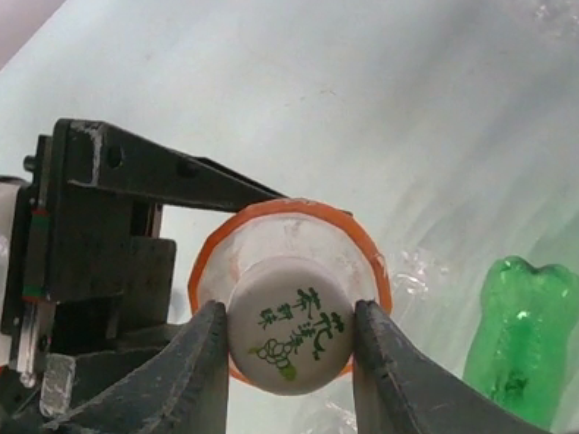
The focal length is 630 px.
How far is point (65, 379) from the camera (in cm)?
20.1
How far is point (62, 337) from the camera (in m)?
0.230
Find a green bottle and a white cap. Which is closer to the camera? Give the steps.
Green bottle: pixel (532, 295), depth ≈ 38.3 cm
White cap: pixel (290, 307), depth ≈ 13.8 cm
Compare the depths: 13.8 < 38.3
Answer: white cap
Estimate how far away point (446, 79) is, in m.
0.526
